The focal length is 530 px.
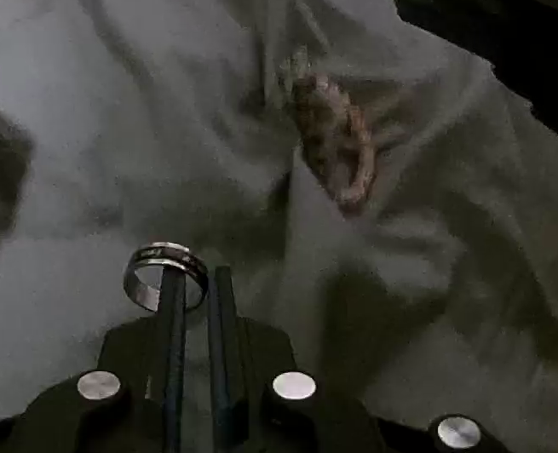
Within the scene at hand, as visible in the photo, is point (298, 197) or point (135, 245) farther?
point (298, 197)

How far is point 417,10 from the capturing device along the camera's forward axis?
6.41 inches

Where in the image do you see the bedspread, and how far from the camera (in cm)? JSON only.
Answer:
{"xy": [117, 2], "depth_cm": 20.1}

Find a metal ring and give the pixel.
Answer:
(165,272)

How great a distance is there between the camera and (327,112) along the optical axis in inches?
9.22

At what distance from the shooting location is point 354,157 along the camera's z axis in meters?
0.232

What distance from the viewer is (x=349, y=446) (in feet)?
0.229

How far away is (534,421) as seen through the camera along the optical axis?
8.12 inches

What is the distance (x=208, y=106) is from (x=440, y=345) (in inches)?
5.39

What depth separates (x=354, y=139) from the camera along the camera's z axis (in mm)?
238

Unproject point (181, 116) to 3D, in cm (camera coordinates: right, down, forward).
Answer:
(-3.6, -4.1, 19.0)

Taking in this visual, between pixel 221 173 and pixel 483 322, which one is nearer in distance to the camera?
pixel 221 173

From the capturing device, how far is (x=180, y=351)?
0.315ft

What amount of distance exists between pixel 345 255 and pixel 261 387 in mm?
120

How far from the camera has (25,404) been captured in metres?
0.115

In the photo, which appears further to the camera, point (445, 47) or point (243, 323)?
point (445, 47)

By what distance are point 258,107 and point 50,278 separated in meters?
0.113

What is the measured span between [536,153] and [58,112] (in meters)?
0.264

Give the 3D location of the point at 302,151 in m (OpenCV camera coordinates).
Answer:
(0.010, -0.030, 0.216)
